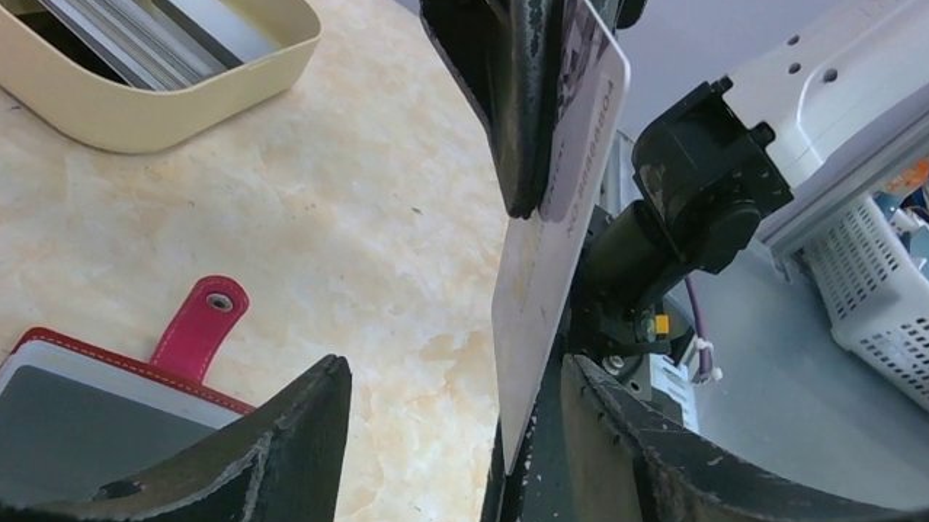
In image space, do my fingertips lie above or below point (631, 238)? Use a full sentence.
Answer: The fingertips appear below point (631, 238) in the image.
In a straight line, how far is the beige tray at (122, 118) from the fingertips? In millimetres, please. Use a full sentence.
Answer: The distance from the fingertips to the beige tray at (122, 118) is 215 mm.
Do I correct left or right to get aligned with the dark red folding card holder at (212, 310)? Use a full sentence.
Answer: The dark red folding card holder at (212, 310) lies to the gripper's left.
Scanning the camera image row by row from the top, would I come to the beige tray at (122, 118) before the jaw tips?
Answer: Yes.
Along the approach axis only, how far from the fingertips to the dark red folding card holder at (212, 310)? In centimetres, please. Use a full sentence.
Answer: Counting only the direction the gripper points, the dark red folding card holder at (212, 310) is ahead of the jaw tips by 6.3 cm.
